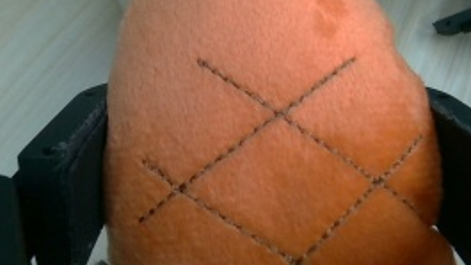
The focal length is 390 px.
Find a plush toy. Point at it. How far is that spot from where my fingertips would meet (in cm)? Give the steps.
Where the fingertips would meet: pixel (258, 107), depth ≈ 11.4 cm
Plush toy: pixel (274, 159), depth ≈ 6.7 cm
Forward = object depth - fingertip depth = 6.7 - 11.4 = -4.7 cm
Right of the fingertips ≈ -0.1 cm
Down from the fingertips ≈ 0.6 cm
Total distance = √(forward² + right² + down²) = √((-4.7)² + (-0.1)² + 0.6²) = 4.7 cm
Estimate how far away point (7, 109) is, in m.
0.27
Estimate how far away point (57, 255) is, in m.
0.07
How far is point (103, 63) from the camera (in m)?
0.29
